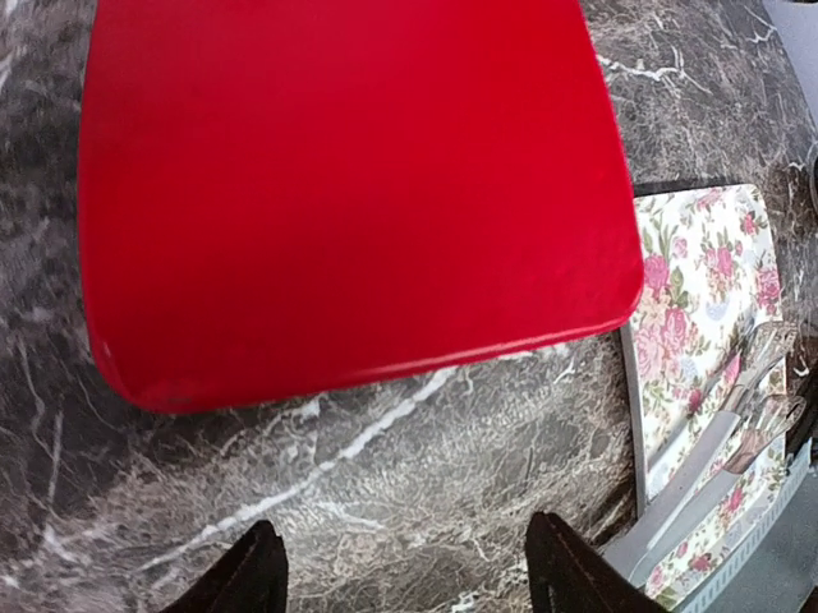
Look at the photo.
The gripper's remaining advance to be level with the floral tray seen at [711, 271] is 18.3 centimetres.
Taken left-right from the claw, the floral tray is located 21.8 centimetres right.
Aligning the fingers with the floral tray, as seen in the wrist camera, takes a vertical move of 0.7 centimetres up.
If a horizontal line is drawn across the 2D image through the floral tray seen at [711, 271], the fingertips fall below it.
